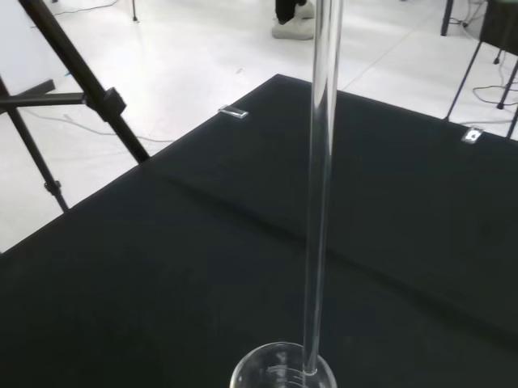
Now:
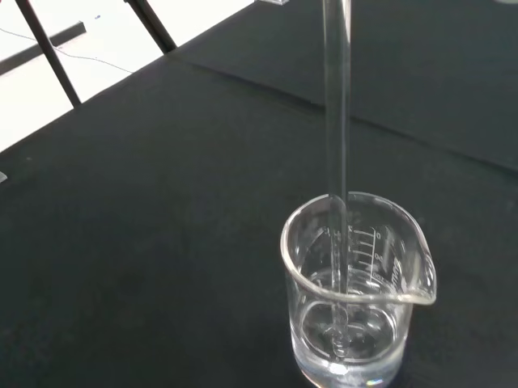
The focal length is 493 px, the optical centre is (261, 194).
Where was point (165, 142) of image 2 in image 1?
[138, 257]
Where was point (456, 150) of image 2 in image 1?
[379, 272]
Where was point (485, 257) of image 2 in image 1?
[396, 374]
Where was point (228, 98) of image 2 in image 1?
[194, 213]
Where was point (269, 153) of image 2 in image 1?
[227, 270]
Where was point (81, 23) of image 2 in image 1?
[50, 81]
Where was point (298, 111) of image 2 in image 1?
[253, 228]
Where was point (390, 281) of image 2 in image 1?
out of view
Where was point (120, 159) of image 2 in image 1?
[98, 273]
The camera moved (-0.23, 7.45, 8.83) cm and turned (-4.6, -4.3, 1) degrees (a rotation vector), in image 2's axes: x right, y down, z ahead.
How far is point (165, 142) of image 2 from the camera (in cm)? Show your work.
Same point in image 1: (138, 257)
Lens distortion: small
With the camera's turn undone = (138, 257) rotated by (4.6, 4.3, -1) degrees = (178, 218)
Parallax in y = 218 - 142 = 76 px
Pixels from centre = 218 - 194 = 24 px
Depth = (focal length · move down - pixels from centre · move ahead) / parallax = (493 · 7.45 - 24 · 8.83) / 76 = (3672.85 - 211.92) / 76 = 3460.93 / 76 = 45.5 cm
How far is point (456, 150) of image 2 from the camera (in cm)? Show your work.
Same point in image 1: (379, 272)
Lens distortion: small
With the camera's turn undone = (379, 272) rotated by (4.6, 4.3, -1) degrees = (419, 231)
Parallax in y = 231 - 150 = 81 px
Pixels from centre = 231 - 194 = 37 px
Depth = (focal length · move down - pixels from centre · move ahead) / parallax = (493 · 7.45 - 37 · 8.83) / 81 = (3672.85 - 326.71) / 81 = 3346.14 / 81 = 41.3 cm
